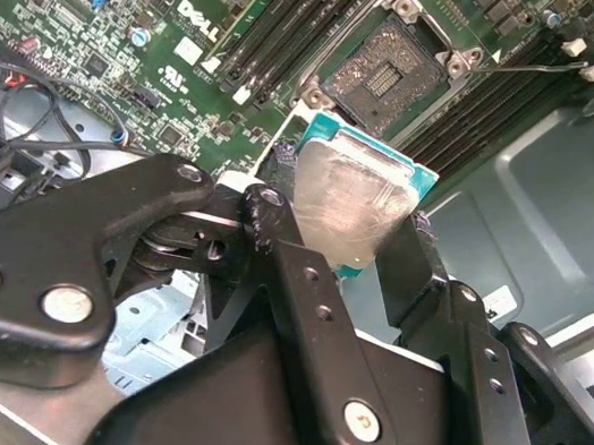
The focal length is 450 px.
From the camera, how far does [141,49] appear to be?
269 mm

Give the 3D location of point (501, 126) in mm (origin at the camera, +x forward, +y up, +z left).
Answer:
(282, 62, -131)

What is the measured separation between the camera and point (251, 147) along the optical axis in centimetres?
30.1

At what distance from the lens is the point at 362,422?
61 mm

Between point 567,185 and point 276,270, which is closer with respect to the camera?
point 276,270

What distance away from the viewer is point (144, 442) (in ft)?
0.17

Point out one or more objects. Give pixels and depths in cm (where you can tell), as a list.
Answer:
- thin wire lever [533,68]
- cpu [351,204]: 14.6 cm

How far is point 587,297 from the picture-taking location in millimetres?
187

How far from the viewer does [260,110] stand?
286mm

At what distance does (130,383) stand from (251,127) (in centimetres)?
19.8

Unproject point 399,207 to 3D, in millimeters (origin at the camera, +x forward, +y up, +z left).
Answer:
(146, 5, -34)

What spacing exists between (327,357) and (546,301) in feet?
0.57

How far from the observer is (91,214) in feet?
0.26

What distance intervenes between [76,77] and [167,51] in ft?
0.20

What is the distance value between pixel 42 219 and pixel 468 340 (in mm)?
83

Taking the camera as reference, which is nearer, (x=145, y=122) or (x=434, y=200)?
(x=145, y=122)

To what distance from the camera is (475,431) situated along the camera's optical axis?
0.07 meters

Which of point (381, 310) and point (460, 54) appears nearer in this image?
point (460, 54)
